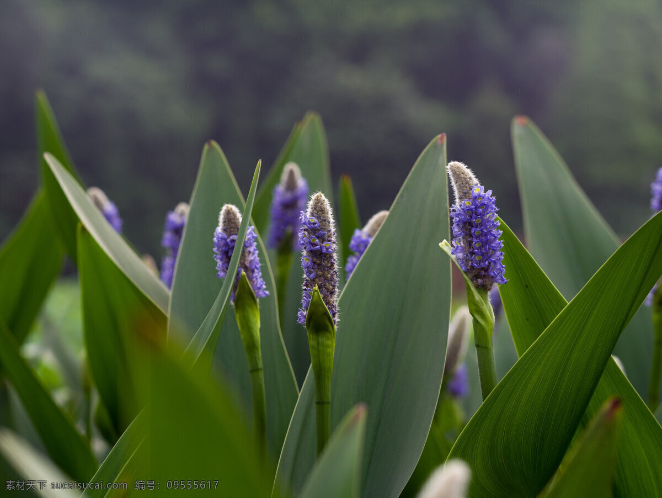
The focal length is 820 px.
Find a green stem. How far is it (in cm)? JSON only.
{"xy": [252, 355], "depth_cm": 50.3}
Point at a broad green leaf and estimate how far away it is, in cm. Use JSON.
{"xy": [208, 287], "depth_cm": 63.1}
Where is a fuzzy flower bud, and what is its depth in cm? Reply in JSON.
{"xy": [318, 255], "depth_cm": 47.8}
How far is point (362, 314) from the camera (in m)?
0.534
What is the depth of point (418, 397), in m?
0.516
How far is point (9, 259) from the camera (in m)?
0.793
